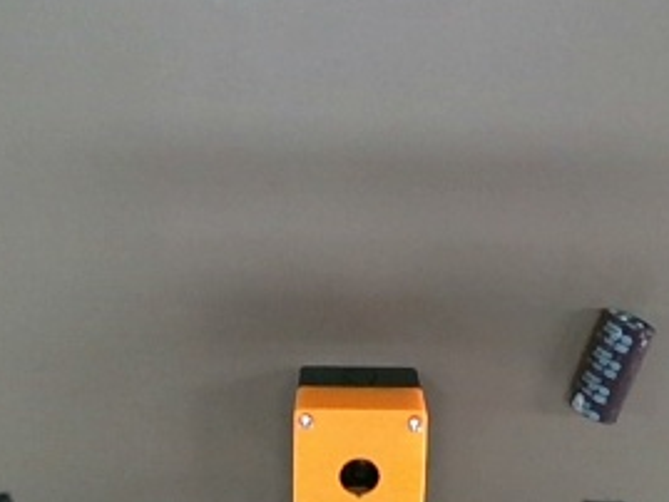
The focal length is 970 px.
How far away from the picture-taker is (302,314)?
0.574m

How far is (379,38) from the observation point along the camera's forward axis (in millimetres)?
531

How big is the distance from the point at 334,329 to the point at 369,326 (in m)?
0.021

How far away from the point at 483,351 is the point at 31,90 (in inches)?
11.90

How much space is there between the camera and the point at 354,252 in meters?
0.564

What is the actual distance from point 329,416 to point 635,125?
238 mm

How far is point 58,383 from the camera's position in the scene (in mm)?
587

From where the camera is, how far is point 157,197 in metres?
0.556

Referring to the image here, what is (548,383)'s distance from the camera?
1.918ft

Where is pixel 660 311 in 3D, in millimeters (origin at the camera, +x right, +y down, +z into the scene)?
(195, 36, 572)

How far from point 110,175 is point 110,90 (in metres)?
0.048

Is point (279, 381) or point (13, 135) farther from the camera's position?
point (279, 381)

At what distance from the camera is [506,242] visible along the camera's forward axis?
56.2 centimetres

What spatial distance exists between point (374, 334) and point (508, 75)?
0.560ft

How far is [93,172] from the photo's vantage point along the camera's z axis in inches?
21.76

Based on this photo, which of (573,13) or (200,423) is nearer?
(573,13)

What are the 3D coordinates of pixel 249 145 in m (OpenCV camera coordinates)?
(-0.048, -0.061, 0.547)

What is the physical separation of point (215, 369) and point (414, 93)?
0.202 m

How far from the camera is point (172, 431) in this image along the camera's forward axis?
1.948 feet

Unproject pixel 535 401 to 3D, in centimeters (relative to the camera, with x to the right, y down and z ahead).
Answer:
(12.2, 9.0, 58.8)

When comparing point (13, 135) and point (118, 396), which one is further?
point (118, 396)
